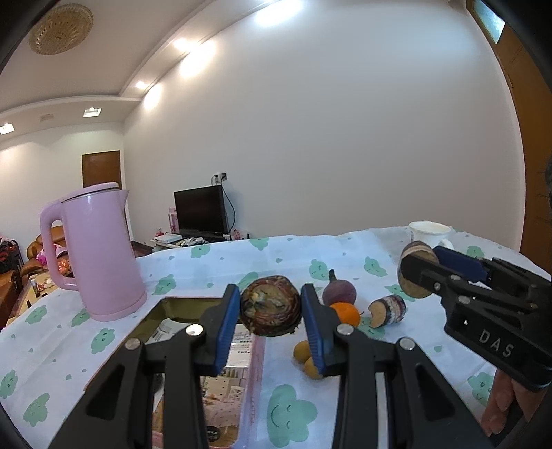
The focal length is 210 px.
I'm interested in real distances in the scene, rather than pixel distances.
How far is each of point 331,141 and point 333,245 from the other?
3.555 ft

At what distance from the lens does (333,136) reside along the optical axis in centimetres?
125.3

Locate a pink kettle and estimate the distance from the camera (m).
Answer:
(98,252), 0.257 m

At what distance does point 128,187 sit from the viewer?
3.298 m

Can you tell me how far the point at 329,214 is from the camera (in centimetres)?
141.0

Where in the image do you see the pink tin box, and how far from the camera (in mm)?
(257,363), 171 mm

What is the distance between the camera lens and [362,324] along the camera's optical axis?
24.7 cm

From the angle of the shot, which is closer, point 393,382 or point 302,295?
point 393,382

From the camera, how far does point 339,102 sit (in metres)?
1.155

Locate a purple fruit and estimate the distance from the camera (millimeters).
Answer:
(339, 292), 269 millimeters

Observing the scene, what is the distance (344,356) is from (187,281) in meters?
0.390

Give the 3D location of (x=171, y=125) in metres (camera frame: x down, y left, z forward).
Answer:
(-1.387, 1.248, 2.177)

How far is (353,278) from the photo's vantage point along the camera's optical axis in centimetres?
38.1

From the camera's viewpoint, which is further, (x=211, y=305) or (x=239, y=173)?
(x=239, y=173)

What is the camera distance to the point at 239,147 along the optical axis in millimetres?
1692

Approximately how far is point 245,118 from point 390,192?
1.288 m

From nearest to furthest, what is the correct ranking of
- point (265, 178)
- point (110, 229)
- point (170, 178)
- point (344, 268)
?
point (110, 229) → point (344, 268) → point (265, 178) → point (170, 178)

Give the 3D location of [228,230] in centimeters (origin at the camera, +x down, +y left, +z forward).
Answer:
(-5.7, 38.5, 190.9)

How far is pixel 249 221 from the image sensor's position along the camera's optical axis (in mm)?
1810

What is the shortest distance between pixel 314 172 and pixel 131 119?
12.228ft
